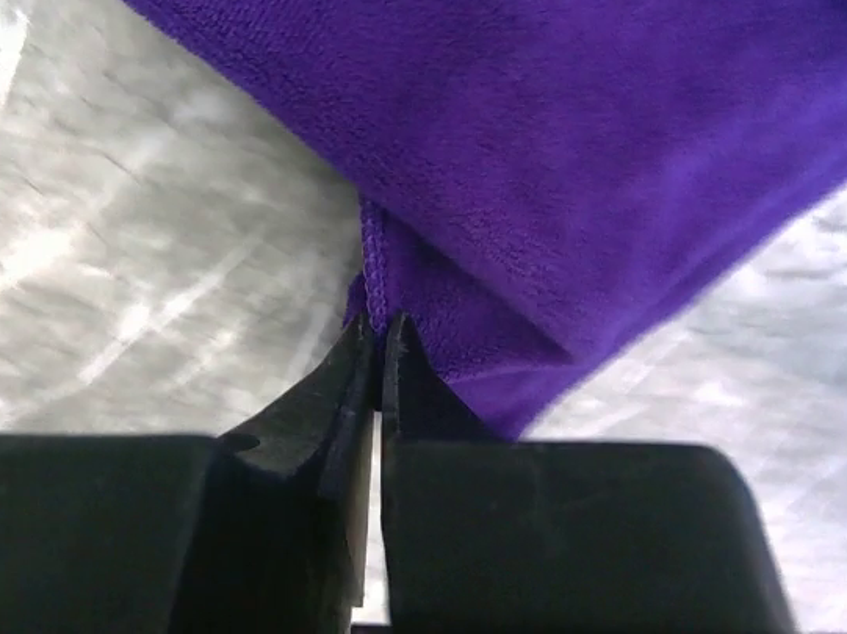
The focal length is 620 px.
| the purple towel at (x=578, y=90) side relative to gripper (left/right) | Right |
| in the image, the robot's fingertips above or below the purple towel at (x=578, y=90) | Below |
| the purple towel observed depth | 140 millimetres |
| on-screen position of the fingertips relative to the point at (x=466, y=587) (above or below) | Above |
